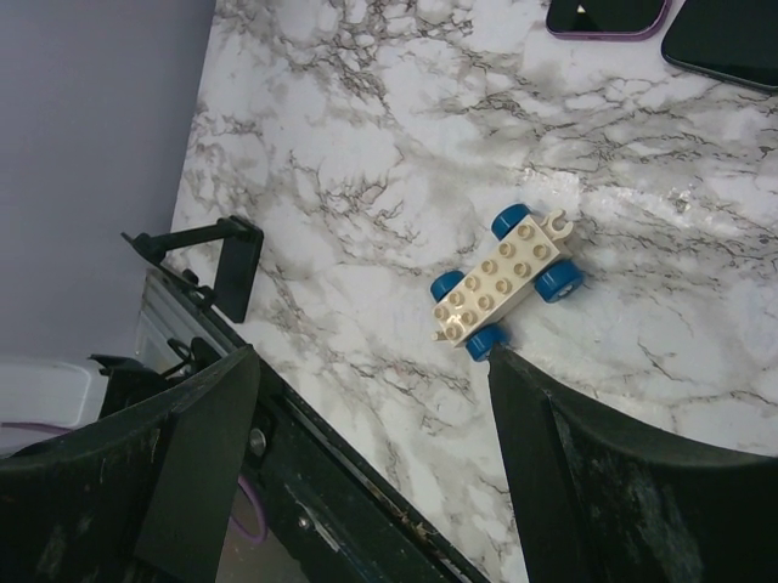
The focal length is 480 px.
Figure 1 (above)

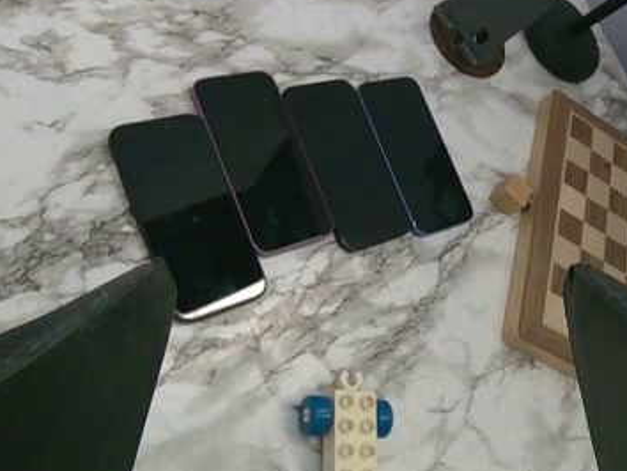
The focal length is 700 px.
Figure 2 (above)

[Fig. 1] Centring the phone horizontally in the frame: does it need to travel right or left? left
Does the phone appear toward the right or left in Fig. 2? left
